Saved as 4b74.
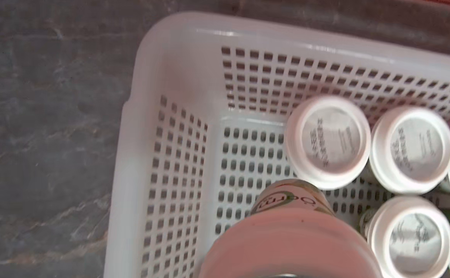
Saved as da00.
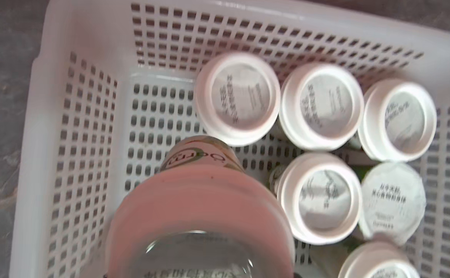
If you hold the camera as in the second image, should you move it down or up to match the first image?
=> Up
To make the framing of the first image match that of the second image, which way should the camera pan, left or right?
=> Right
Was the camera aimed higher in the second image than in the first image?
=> No
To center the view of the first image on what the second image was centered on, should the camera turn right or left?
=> Right
